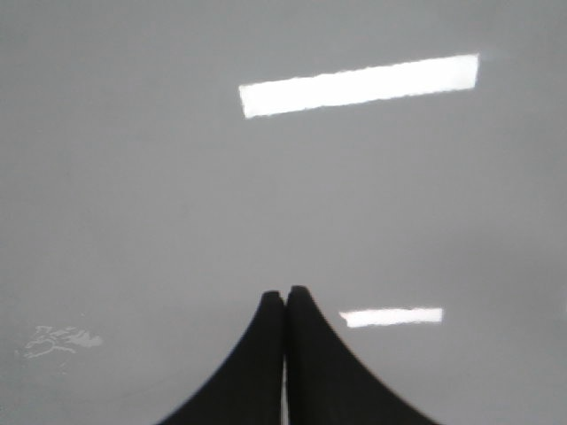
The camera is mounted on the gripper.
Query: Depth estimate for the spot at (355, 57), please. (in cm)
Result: Roughly 40.2 centimetres.
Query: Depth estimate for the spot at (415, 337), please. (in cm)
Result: Roughly 35.2 centimetres.
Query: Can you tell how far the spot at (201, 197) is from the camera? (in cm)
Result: Roughly 39.3 centimetres.
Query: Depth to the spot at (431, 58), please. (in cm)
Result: Roughly 39.4 centimetres.
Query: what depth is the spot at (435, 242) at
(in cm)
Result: Roughly 36.5 centimetres.
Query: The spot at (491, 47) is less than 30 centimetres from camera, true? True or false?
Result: False.
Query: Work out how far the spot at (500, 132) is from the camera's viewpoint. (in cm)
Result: Roughly 37.6 centimetres.
